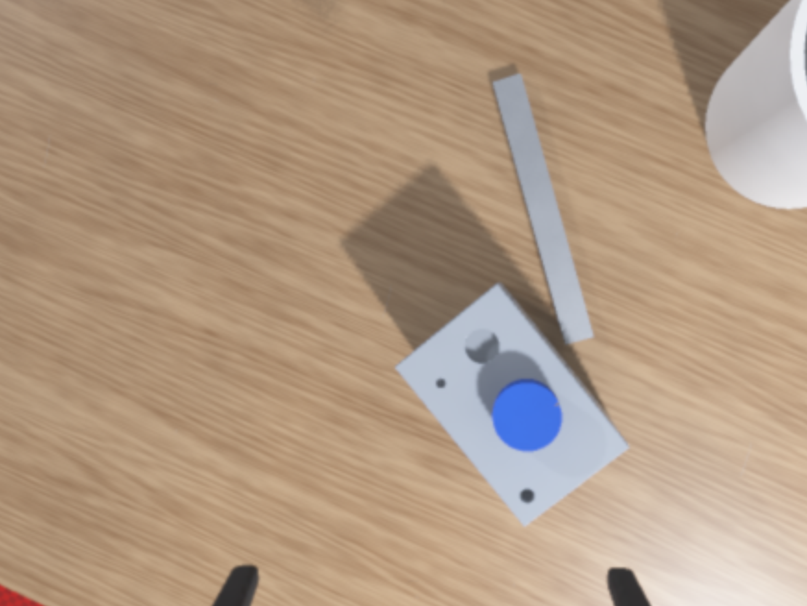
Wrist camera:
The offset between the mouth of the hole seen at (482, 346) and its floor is 6 mm.
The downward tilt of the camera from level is 81 deg.
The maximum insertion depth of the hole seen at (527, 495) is 5 mm.
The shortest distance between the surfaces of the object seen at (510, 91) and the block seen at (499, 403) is 5 mm.
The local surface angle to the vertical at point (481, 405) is 90 deg.
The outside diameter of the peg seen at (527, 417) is 26 mm.
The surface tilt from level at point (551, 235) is 0 deg.
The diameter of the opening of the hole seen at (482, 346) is 14 mm.
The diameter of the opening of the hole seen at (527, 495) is 6 mm.
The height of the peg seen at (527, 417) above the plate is 12 mm.
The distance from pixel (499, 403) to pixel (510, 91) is 147 mm.
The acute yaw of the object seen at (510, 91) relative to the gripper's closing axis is 73 deg.
